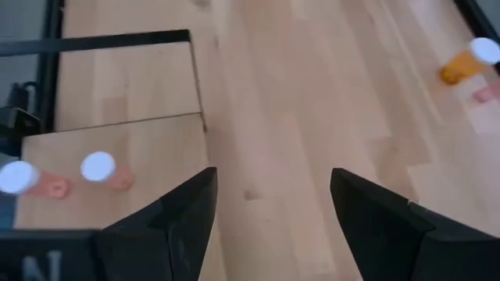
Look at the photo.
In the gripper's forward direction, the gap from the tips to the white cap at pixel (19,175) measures 87 mm.
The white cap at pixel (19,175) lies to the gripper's left.
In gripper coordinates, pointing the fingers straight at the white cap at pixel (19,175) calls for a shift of 201 mm left and 44 mm down.
